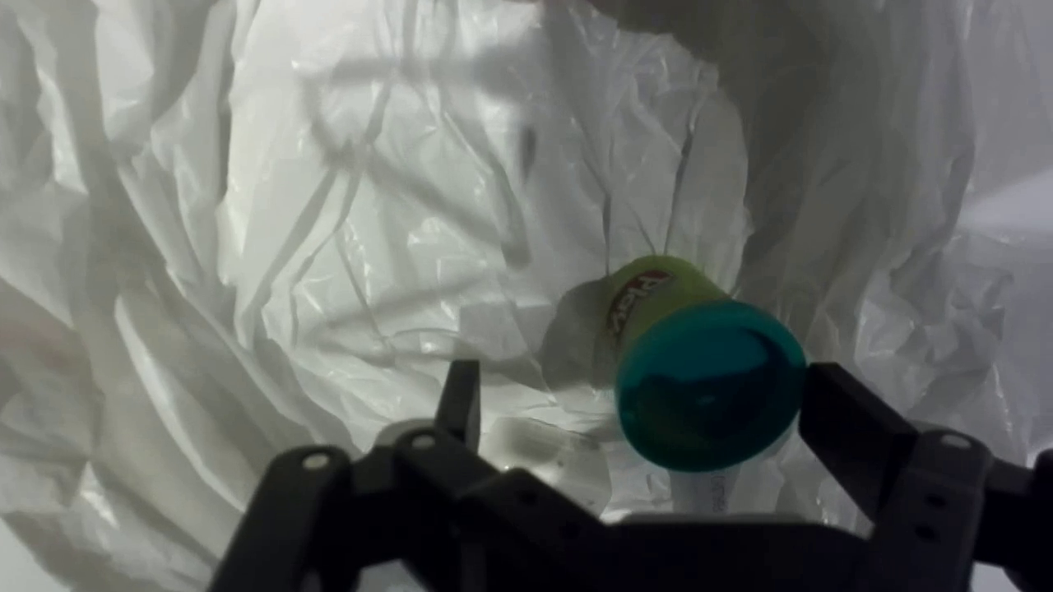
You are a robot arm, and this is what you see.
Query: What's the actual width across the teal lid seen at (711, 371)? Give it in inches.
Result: about 1.9 in
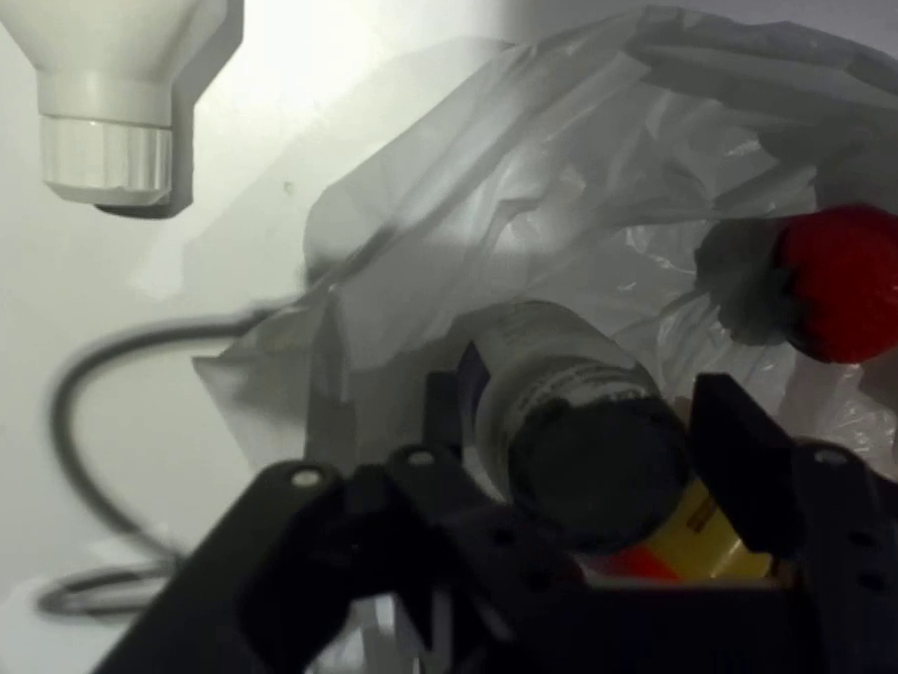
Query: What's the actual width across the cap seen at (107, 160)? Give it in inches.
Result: about 0.8 in
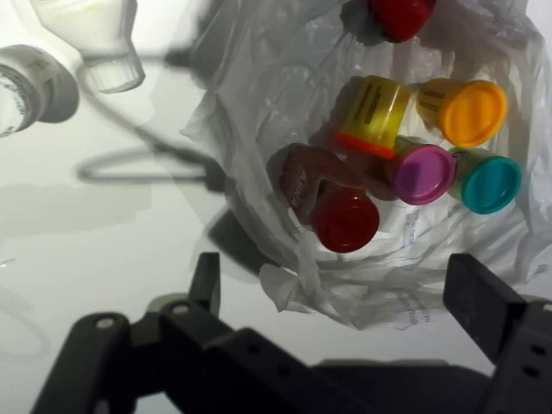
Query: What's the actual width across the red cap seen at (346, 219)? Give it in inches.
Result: about 1.7 in
